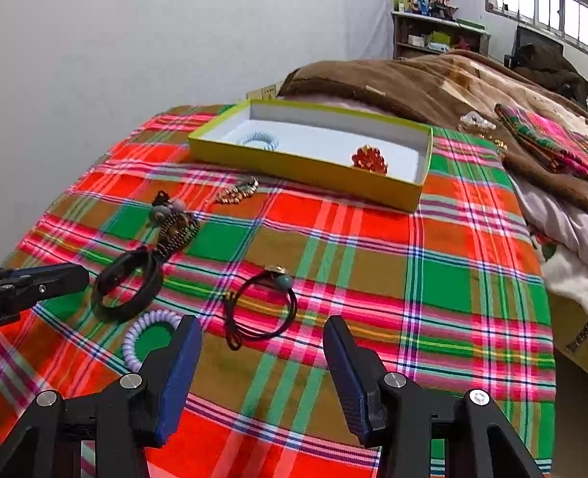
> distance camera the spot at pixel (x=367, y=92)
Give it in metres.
~0.496 metres
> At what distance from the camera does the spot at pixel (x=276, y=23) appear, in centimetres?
~109.5 centimetres
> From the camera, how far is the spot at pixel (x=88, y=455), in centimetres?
~11.5 centimetres
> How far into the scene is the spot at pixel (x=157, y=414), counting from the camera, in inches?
~2.4 inches
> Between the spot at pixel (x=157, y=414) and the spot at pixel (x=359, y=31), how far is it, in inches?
~81.5 inches
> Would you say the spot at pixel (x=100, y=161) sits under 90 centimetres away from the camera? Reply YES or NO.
YES
